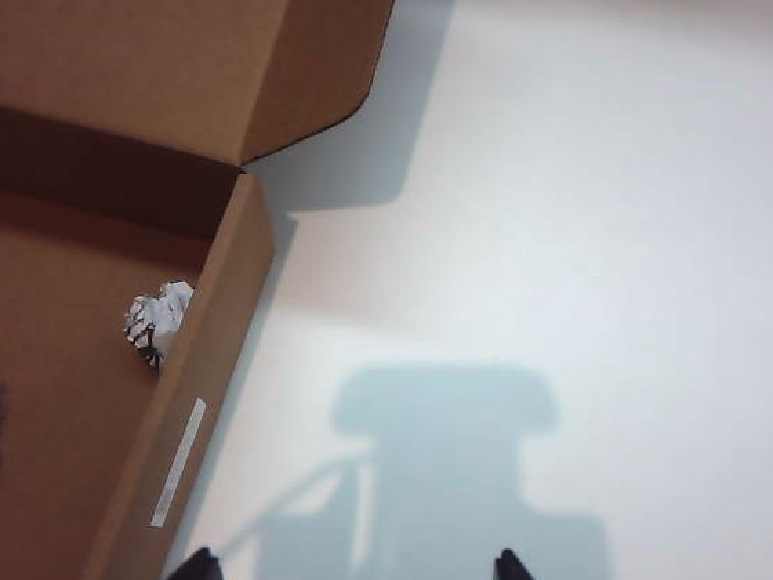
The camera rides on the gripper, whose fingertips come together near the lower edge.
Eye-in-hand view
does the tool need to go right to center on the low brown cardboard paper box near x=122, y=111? no
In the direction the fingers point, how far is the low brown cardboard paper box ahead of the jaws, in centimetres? about 16.2 cm
